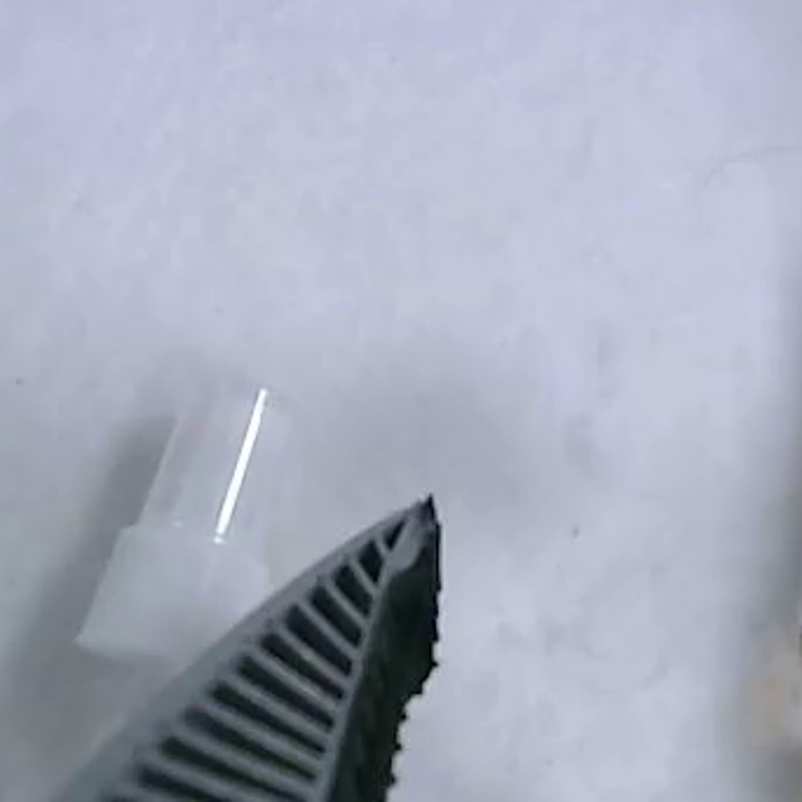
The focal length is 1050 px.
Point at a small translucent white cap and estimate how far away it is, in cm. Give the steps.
Pixel: (186, 573)
Edges: (155, 661), (265, 389)
Size in the image = √((265 - 155)² + (661 - 389)²) = 293 px
Real size ≈ 4.6 cm
Distance = focal length · real size / size in the image = 1050 · 4.6 / 293 = 16.5 cm
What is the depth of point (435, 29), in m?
0.220
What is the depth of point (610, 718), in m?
0.170
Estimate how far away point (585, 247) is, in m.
0.205
